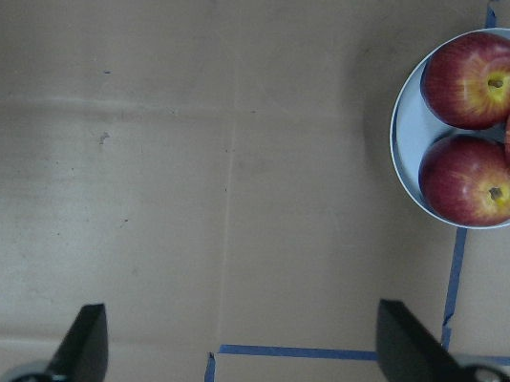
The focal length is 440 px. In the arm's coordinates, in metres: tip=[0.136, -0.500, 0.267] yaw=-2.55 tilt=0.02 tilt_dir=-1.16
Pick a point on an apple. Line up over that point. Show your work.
Apple: pixel (466, 74)
Going straight down, the gripper lands at: (219, 192)
Gap right in the image ≈ 0.190 m
Gap up in the image ≈ 0.102 m
Image right, in the arm's axes = (cos(yaw), sin(yaw)) = (cos(-2.55), sin(-2.55)) = (-0.830, -0.558)
Image up, in the arm's axes = (-sin(yaw), cos(yaw)) = (0.558, -0.830)
Move = gap right × image right + gap up × image up = 0.190 × (-0.830, -0.558) + 0.102 × (0.558, -0.830) = (-0.101, -0.191) m
Target = tip + move = (0.136, -0.500) + (-0.101, -0.191) = (0.035, -0.691) m
Length of the move = √((-0.101)² + (-0.191)²) = 0.216 m
Lined up before moving (within 0.02 m)? 0.216 ≥ 0.02, so no
